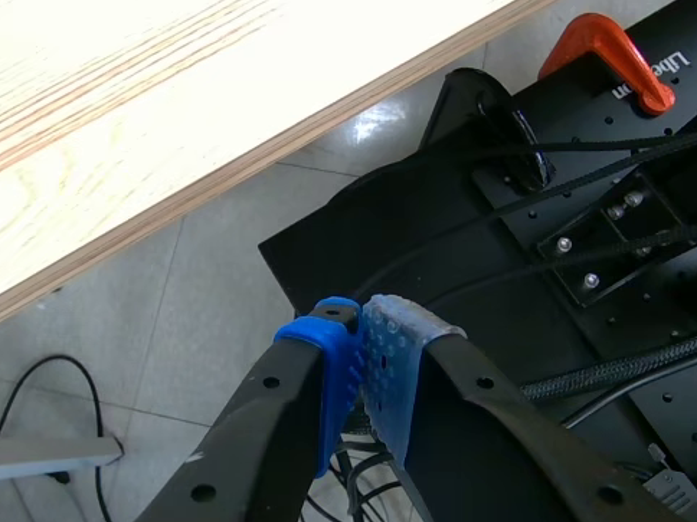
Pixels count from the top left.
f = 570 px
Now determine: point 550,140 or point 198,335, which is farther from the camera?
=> point 198,335
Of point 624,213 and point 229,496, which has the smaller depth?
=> point 229,496
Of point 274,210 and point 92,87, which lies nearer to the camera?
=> point 92,87
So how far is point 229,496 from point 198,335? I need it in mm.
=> 908mm
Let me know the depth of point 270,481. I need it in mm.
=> 72mm
